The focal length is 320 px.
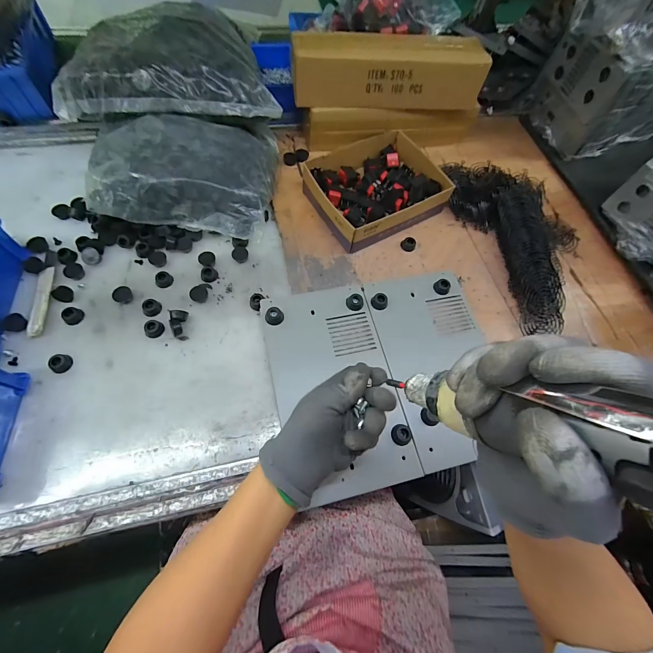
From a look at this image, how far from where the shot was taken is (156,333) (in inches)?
17.41

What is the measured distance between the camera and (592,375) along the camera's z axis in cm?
13.5

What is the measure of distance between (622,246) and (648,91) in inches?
9.91

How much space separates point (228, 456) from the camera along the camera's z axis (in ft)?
1.283

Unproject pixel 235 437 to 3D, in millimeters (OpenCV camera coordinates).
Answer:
(-113, 138, 401)

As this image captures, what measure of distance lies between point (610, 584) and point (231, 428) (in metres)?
0.370

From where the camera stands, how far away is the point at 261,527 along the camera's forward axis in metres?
0.275

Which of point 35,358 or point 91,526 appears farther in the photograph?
point 35,358

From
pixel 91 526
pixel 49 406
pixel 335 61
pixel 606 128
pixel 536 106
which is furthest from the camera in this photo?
pixel 536 106

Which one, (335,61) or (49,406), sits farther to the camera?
(335,61)

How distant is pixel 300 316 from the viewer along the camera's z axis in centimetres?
45.8

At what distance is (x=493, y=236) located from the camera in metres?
0.566

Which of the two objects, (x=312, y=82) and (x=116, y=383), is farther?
(x=312, y=82)

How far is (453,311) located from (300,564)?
1.342 feet

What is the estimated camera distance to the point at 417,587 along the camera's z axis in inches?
16.72

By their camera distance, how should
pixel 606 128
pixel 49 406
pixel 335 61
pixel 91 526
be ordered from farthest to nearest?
pixel 606 128
pixel 335 61
pixel 49 406
pixel 91 526

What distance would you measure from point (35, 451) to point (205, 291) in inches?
10.87

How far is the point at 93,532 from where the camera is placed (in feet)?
1.141

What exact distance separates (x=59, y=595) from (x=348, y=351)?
1298 mm

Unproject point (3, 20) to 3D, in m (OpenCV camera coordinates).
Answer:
(-0.527, -0.500, 0.526)

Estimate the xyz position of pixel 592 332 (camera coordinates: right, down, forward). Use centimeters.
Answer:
(42.0, 0.9, 50.8)

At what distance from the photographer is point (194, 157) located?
477 millimetres

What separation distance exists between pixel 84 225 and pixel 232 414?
386 millimetres
